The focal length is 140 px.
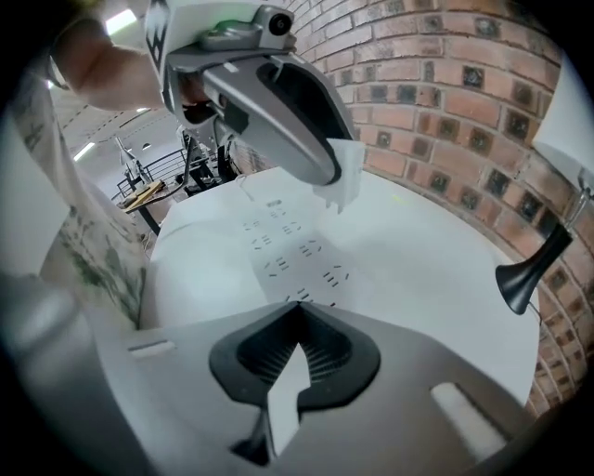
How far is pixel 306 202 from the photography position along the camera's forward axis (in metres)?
0.254

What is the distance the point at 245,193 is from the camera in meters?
0.318

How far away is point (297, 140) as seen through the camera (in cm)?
6.1

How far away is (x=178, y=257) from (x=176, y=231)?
0.092 metres

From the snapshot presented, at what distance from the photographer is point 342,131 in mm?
98

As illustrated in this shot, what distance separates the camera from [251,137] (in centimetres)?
6.8

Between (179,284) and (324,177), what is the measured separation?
21.8 centimetres

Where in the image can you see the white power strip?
[288, 246]

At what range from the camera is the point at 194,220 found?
0.863 ft

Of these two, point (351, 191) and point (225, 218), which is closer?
point (351, 191)

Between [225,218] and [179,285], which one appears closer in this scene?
[179,285]

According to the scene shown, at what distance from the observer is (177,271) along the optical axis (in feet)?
0.548

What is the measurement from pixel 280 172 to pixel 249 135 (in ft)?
1.191

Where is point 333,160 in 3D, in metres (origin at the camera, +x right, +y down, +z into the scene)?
(0.019, -0.041, 0.072)

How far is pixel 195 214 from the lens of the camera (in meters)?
0.283

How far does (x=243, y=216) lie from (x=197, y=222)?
0.366 ft

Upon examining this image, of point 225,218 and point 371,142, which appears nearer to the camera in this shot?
point 225,218

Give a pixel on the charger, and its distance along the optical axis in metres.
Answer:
(341,181), 0.083 metres

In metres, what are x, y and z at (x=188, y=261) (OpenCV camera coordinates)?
(-0.168, 0.042, 0.180)
